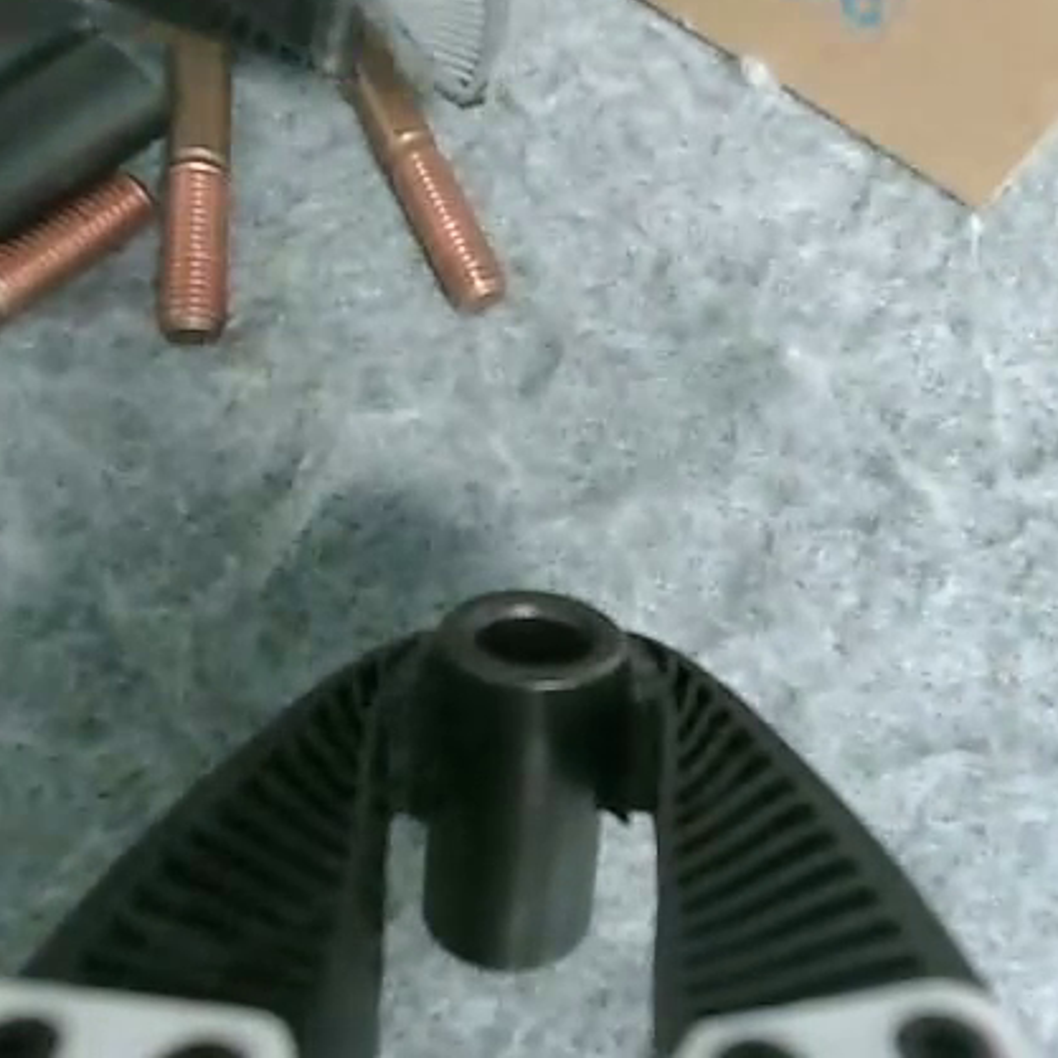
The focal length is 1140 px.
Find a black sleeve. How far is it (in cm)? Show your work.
Location: (511, 792)
Opposite edges: (526, 592), (526, 967)
Size in the image = 967 - 592 = 375 px
Physical size: about 3.8 cm
Distance = focal length * physical size / size in the image = 1140 * 3.8 / 375 = 11.6 cm
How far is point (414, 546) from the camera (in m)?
0.166
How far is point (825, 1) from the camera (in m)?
0.194
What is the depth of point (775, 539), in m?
0.176
